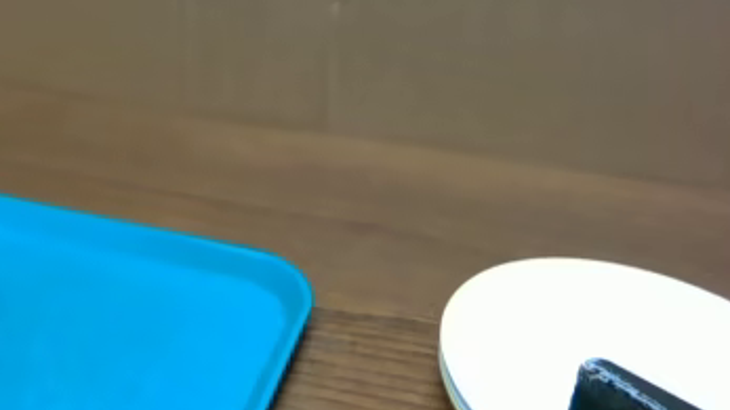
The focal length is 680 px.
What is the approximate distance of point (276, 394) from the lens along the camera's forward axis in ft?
1.168

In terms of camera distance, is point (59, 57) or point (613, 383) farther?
point (59, 57)

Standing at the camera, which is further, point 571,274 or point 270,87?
point 270,87

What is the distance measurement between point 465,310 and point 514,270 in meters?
0.052

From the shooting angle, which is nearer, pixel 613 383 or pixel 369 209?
pixel 613 383

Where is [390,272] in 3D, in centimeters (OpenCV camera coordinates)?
(1.4, 4.3, 46.3)

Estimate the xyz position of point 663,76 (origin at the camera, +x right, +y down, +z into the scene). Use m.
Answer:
(0.231, -0.103, 0.581)

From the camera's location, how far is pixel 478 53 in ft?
1.969

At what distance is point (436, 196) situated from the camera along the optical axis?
561mm

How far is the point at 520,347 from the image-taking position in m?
0.398

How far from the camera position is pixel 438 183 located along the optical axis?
580mm

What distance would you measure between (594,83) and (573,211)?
0.372 ft

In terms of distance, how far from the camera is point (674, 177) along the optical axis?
0.615 metres

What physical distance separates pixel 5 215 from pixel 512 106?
424mm

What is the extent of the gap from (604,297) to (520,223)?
0.367ft

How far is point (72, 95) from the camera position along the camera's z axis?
0.691 m

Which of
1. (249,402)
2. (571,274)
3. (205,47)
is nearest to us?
(249,402)

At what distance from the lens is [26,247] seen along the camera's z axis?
437 millimetres

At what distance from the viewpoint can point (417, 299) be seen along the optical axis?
44.0 cm

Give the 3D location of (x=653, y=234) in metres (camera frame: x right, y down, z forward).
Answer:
(0.202, 0.019, 0.537)

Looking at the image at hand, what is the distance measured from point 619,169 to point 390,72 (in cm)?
20.8

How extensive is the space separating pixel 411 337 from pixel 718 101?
0.339 metres

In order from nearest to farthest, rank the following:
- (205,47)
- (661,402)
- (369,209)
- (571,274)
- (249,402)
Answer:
(661,402) → (249,402) → (571,274) → (369,209) → (205,47)
